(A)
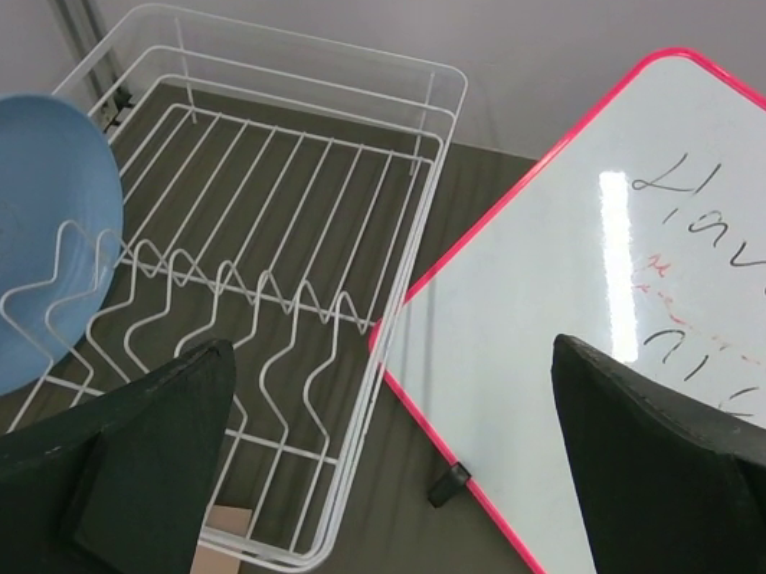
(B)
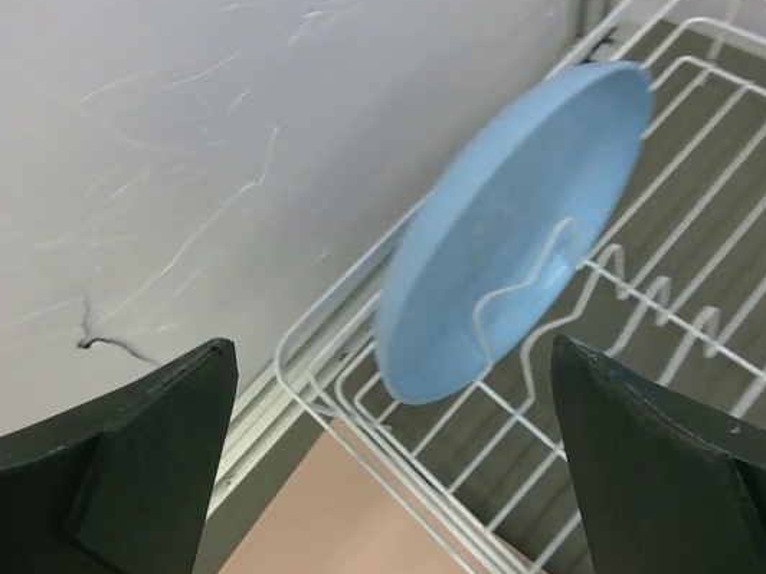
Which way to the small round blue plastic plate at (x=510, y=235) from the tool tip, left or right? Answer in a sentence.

To grasp the small round blue plastic plate at (x=510, y=235), the jaws have to slide right.

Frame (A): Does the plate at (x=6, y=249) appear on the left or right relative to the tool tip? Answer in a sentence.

To center on the plate at (x=6, y=249), the arm must translate left.

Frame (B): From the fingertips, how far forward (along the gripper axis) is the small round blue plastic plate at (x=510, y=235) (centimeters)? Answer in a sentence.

Along the tool axis, the small round blue plastic plate at (x=510, y=235) sits beyond the tool tip by 13.6 cm.

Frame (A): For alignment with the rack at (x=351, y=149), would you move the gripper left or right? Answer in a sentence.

To reach the rack at (x=351, y=149), the hand has to go left.

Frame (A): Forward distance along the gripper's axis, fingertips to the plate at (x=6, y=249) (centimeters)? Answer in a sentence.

The approach depth from the fingertips to the plate at (x=6, y=249) is about 16.8 cm.

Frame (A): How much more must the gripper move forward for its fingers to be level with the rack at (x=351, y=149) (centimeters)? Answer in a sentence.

Ignoring sideways offset, the rack at (x=351, y=149) is ahead of the fingertips along the approach axis by 38.1 cm.

